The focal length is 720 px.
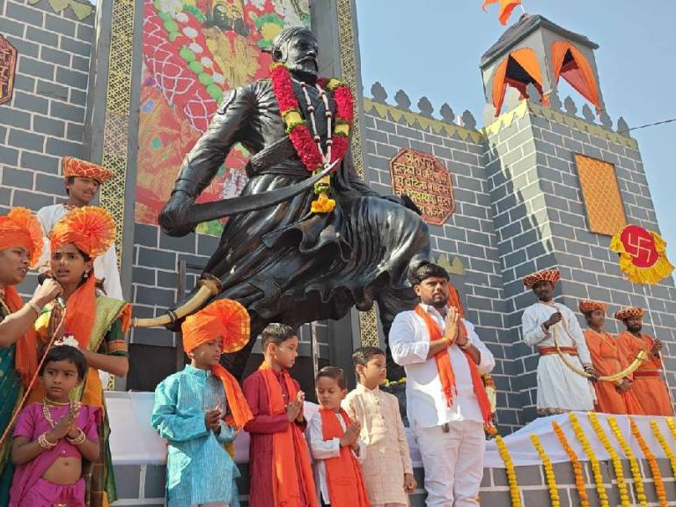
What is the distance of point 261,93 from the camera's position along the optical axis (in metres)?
4.60

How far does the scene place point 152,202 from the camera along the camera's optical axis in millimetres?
6316

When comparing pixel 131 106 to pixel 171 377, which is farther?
pixel 131 106

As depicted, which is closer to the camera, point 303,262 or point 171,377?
point 171,377

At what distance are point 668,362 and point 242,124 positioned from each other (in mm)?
7011

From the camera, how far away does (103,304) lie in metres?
2.78

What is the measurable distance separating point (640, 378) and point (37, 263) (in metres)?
5.92

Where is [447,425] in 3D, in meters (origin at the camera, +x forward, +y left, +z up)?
(3.48, -0.52, -0.83)

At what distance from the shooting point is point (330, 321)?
6.79 meters

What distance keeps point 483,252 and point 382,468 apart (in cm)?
613

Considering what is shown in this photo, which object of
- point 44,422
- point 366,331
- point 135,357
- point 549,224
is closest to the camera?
point 44,422

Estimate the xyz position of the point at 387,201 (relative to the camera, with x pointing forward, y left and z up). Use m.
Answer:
(4.42, -0.30, 0.32)

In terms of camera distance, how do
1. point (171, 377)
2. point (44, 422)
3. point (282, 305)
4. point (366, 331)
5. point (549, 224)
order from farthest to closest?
point (549, 224)
point (366, 331)
point (282, 305)
point (171, 377)
point (44, 422)

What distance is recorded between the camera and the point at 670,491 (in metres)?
4.90

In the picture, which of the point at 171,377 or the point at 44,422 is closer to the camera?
the point at 44,422

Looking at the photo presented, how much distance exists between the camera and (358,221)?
436cm

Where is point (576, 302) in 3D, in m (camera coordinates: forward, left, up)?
(8.71, -2.83, -0.58)

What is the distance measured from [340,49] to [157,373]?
12.4 feet

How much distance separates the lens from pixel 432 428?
3519 mm

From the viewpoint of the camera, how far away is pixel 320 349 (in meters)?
6.73

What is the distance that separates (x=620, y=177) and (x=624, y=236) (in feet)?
11.9

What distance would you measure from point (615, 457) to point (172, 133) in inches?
178

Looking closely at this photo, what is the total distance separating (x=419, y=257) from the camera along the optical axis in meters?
4.04
